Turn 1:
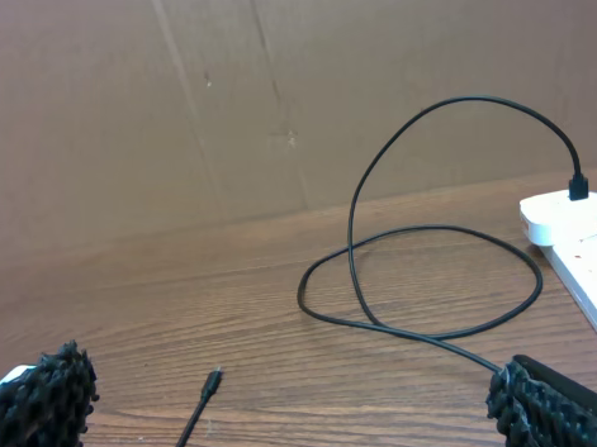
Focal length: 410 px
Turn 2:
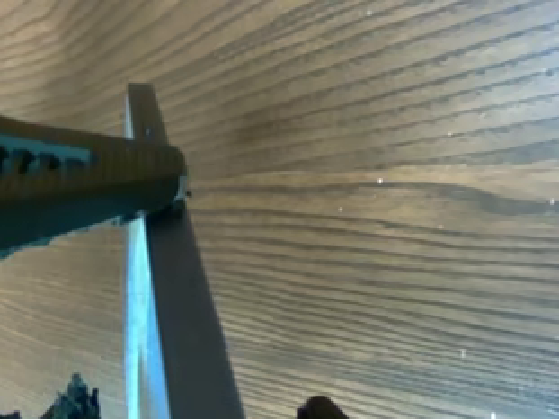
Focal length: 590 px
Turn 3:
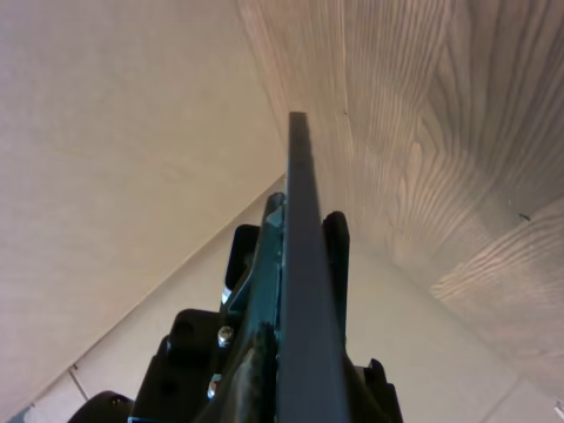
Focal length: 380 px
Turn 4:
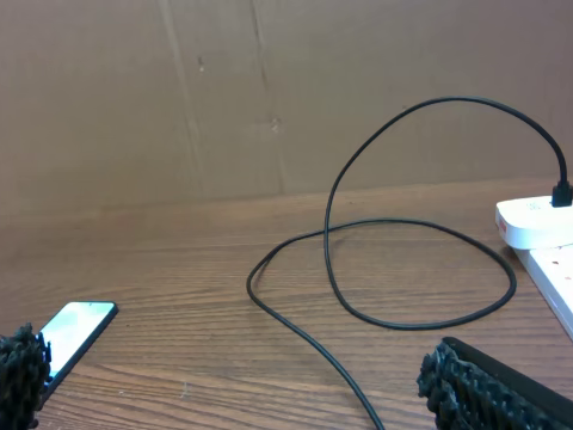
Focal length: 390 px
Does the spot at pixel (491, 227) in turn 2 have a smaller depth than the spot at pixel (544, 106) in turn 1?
Yes.

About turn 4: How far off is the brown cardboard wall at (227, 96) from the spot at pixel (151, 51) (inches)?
5.7 in.

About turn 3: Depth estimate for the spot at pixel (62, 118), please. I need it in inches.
15.4 in.

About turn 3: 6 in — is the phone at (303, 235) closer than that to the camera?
Yes.

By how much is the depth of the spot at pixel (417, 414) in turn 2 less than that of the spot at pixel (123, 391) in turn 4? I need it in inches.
4.3 in.

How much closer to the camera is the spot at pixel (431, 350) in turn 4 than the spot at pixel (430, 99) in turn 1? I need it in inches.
9.0 in.

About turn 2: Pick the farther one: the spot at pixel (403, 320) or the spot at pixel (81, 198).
The spot at pixel (403, 320).

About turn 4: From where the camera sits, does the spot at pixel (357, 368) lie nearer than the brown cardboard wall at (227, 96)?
Yes.

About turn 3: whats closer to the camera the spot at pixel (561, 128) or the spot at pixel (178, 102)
The spot at pixel (561, 128).

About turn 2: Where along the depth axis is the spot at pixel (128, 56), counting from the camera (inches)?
11.0 in.

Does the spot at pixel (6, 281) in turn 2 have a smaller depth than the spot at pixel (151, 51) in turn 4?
Yes.

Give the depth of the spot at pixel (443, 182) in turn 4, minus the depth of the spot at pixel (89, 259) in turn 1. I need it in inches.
-4.8 in.

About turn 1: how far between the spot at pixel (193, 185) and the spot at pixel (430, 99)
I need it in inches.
15.5 in.

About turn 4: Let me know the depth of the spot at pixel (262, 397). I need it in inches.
12.0 in.

